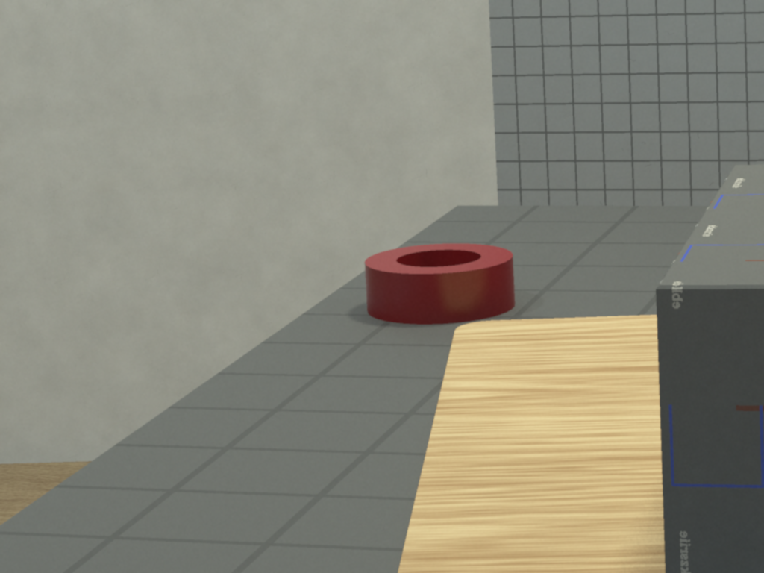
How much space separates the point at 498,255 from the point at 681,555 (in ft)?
1.231

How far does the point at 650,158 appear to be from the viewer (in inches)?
50.94

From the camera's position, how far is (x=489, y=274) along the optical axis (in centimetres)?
97.5

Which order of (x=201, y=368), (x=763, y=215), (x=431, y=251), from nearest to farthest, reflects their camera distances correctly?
(x=763, y=215) < (x=431, y=251) < (x=201, y=368)

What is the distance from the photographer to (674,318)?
616mm

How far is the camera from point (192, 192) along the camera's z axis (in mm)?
3119

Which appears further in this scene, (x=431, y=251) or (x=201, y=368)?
(x=201, y=368)

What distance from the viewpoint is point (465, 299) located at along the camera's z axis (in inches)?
38.24

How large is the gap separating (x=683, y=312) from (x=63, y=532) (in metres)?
0.213

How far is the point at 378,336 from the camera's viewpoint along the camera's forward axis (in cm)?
95.7

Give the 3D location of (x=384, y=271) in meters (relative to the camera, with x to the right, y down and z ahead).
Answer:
(0.001, -0.006, 0.977)

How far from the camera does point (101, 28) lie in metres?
3.087

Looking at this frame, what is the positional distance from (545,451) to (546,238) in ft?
1.114

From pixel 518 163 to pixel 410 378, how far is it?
434mm

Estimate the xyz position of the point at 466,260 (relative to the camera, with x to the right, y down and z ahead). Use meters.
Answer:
(0.032, -0.010, 1.007)

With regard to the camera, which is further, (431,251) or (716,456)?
(431,251)

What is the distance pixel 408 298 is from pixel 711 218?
0.957ft

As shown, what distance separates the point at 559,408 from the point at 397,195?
2269 millimetres

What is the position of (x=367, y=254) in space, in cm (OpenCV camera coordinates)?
(-1.7, -3.7, 311.8)

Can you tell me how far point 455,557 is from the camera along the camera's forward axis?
0.693 meters

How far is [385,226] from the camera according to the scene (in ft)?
10.200

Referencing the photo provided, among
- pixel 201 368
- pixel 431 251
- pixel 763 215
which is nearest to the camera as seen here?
pixel 763 215

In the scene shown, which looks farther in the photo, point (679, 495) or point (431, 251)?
point (431, 251)
